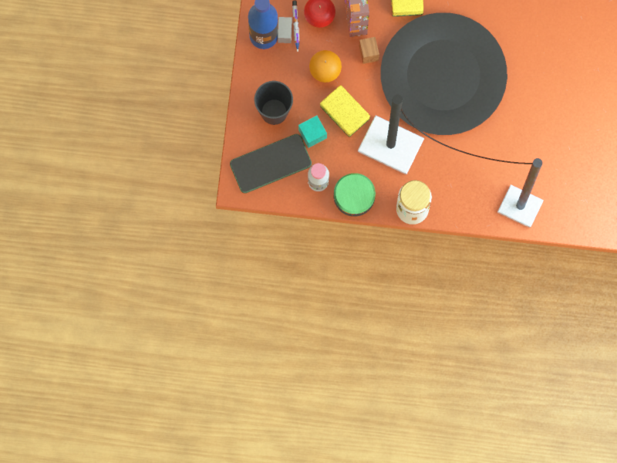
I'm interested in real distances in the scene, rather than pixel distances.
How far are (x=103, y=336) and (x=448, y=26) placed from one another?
113.0 centimetres

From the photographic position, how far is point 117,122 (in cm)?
588.6

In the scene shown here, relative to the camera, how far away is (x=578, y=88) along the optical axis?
5253mm

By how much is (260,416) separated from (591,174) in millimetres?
1022

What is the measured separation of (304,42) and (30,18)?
36.53 inches

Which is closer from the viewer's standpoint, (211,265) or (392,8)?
(392,8)

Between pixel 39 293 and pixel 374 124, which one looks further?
pixel 39 293

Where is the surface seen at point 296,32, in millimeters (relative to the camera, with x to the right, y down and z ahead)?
(-25, -411, 5265)

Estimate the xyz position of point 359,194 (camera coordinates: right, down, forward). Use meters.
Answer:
(0.104, -0.076, 5.171)

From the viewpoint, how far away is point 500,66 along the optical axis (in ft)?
17.217

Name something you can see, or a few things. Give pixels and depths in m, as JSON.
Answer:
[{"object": "bottle", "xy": [263, 25], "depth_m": 5.117}, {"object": "block", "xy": [369, 50], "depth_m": 5.217}]

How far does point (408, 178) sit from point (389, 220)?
0.096 meters

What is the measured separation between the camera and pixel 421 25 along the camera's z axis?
5.266m

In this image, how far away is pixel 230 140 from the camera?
5.229m

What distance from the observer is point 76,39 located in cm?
592.5

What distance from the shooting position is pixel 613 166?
205.52 inches

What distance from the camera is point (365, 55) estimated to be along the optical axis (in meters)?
5.215
